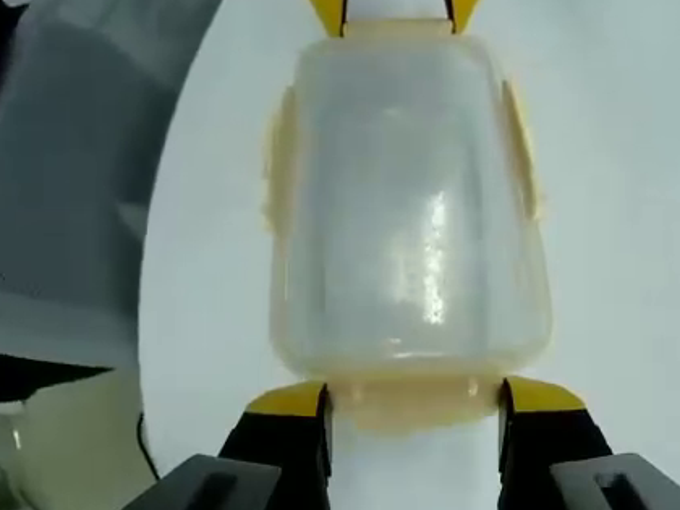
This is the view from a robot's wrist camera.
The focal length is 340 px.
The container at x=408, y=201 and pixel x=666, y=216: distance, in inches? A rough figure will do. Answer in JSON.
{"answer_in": 9}
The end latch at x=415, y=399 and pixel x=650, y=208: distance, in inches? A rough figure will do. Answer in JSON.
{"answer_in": 10}
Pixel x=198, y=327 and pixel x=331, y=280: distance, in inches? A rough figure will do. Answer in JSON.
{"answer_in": 5}
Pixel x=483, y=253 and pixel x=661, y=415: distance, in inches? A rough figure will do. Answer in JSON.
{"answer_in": 9}
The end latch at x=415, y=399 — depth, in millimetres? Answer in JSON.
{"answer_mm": 115}
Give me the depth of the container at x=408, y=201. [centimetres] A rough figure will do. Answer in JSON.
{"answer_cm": 18}
